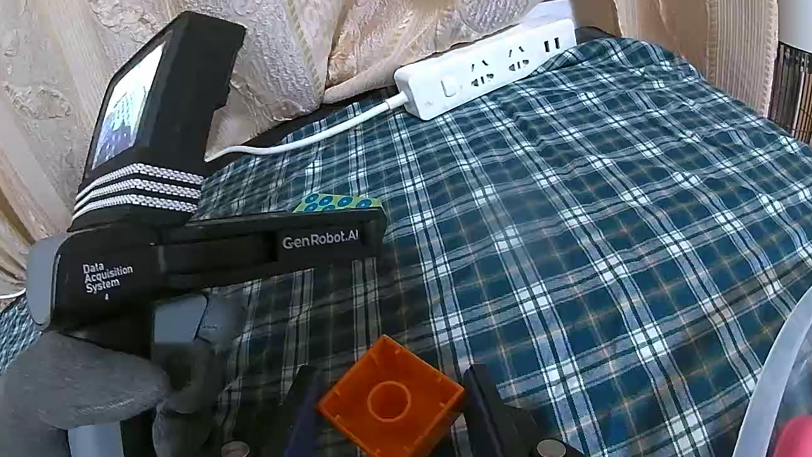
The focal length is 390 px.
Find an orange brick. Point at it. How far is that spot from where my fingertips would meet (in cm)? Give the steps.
Where the fingertips would meet: pixel (400, 381), depth: about 12.9 cm
Orange brick: pixel (392, 408), depth: about 11.1 cm
Ahead = object depth - fingertip depth = 11.1 - 12.9 = -1.8 cm
Right of the fingertips: about -0.2 cm
Down from the fingertips: about 0.3 cm
Distance = sqrt(ahead^2 + right^2 + down^2) = sqrt((-1.8)^2 + (-0.2)^2 + 0.3^2) = 1.8 cm
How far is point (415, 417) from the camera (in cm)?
10.6
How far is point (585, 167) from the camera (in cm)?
20.6
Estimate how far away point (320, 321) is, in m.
0.198
